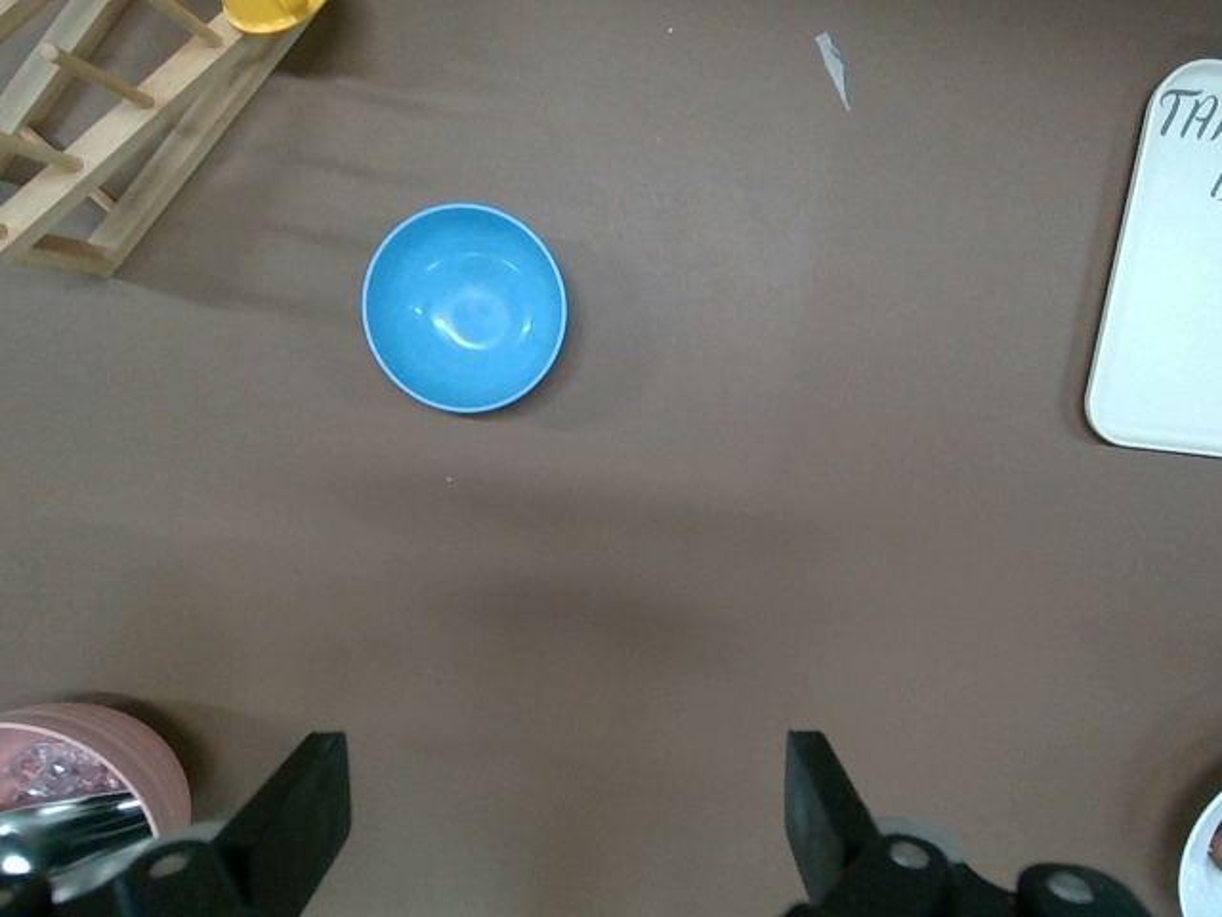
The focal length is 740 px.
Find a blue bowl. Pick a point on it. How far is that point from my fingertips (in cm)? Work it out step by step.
Where the fingertips would meet: at (571, 747), depth ~ 16.4 cm
Blue bowl: at (464, 310), depth ~ 52.4 cm
Forward = object depth - fingertip depth = 52.4 - 16.4 = 36.0 cm
Right of the fingertips ~ -9.8 cm
Down from the fingertips ~ -17.3 cm
Total distance = sqrt(forward**2 + right**2 + down**2) = sqrt(36.0**2 + (-9.8)**2 + (-17.3)**2) = 41.1 cm
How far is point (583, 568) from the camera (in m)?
0.56
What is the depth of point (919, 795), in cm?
59.2
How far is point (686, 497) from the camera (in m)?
0.56
